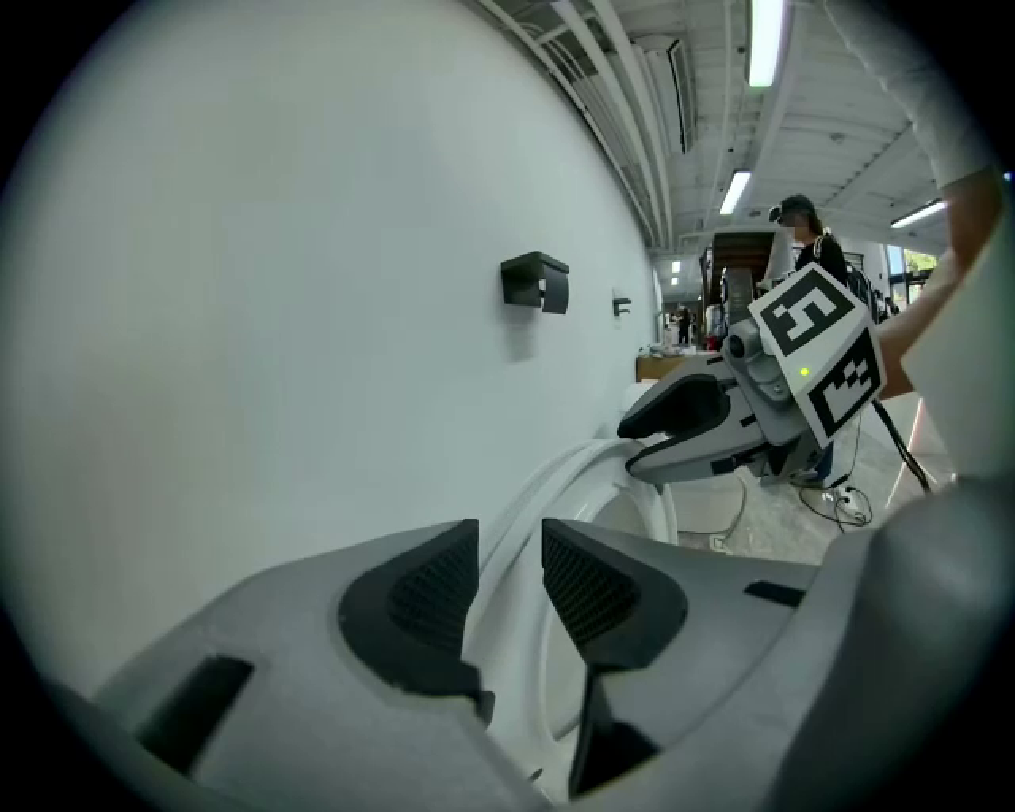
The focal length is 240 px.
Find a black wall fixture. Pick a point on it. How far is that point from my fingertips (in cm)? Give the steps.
Where the fingertips would meet: pixel (523, 515), depth ~ 11.0 cm
Black wall fixture: pixel (535, 281), depth ~ 50.4 cm
Ahead = object depth - fingertip depth = 50.4 - 11.0 = 39.4 cm
Right of the fingertips ~ 5.7 cm
Down from the fingertips ~ -33.2 cm
Distance = sqrt(ahead**2 + right**2 + down**2) = sqrt(39.4**2 + 5.7**2 + (-33.2)**2) = 51.8 cm
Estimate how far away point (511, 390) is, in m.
0.591
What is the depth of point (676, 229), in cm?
313.8
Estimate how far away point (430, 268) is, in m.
0.381
